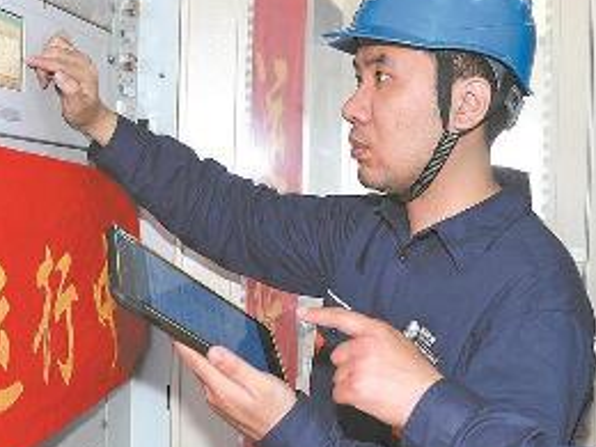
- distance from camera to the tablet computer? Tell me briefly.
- The camera is 1.36 meters from the tablet computer.
